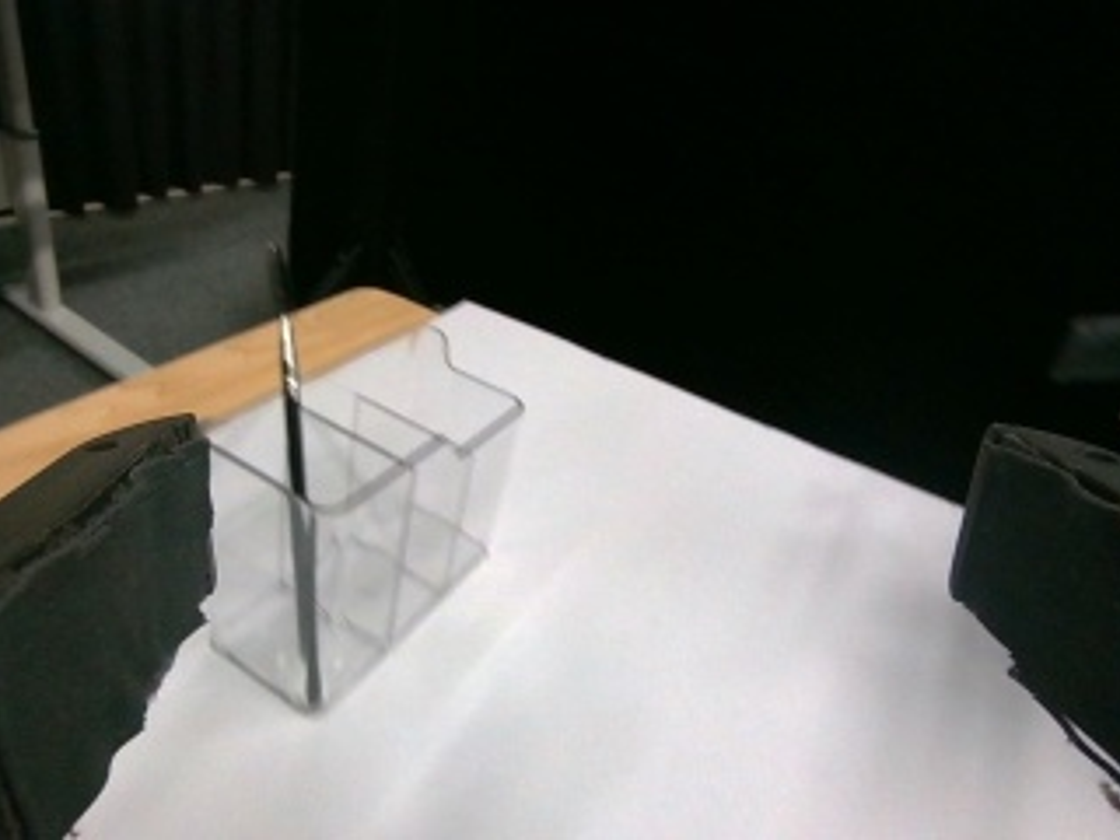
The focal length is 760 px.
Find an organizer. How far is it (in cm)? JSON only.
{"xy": [404, 421], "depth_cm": 31.3}
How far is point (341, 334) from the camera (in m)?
0.576
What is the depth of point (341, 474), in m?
0.279
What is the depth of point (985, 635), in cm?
39.4
